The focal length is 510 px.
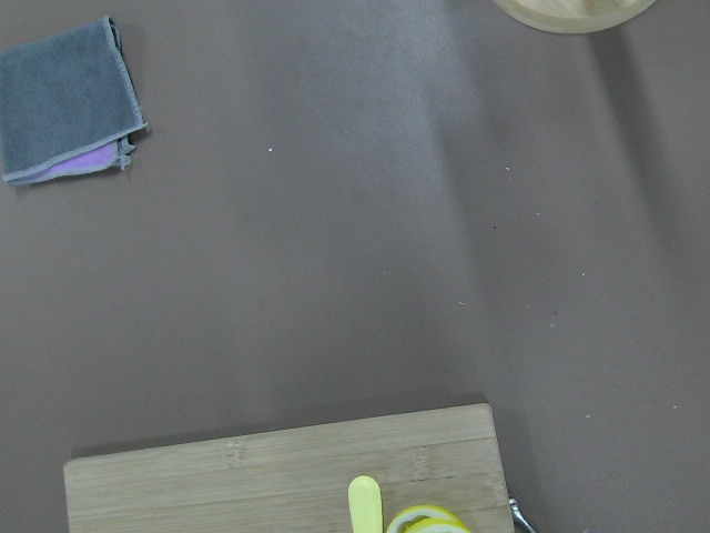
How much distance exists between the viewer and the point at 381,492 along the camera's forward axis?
352 mm

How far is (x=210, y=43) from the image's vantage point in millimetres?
430

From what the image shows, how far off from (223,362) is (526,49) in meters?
0.331

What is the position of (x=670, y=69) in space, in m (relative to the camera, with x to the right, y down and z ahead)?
(0.222, -0.138, 0.361)

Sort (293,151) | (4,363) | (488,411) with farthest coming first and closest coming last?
1. (4,363)
2. (293,151)
3. (488,411)

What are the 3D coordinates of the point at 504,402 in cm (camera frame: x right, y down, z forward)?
(10.4, 9.7, 36.0)

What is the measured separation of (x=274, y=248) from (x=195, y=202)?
7.8 cm

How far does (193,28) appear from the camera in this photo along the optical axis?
1.426ft

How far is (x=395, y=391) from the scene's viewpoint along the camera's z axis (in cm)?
37.4

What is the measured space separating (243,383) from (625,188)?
1.029ft

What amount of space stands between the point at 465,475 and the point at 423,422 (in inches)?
1.71

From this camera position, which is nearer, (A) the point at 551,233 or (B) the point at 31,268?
(A) the point at 551,233

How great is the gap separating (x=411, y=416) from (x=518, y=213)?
0.536 feet

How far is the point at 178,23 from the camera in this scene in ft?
1.438

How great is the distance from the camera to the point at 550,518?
0.347 meters

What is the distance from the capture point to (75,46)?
1.451 feet

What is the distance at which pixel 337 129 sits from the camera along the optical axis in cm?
40.2

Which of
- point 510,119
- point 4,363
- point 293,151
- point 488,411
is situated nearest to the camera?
point 488,411

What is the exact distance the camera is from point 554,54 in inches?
14.84

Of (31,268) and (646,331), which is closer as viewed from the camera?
(646,331)

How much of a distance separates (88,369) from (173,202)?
0.154 m

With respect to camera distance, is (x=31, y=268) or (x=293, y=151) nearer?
(x=293, y=151)

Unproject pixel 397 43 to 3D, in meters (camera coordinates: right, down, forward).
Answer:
(0.032, -0.172, 0.400)
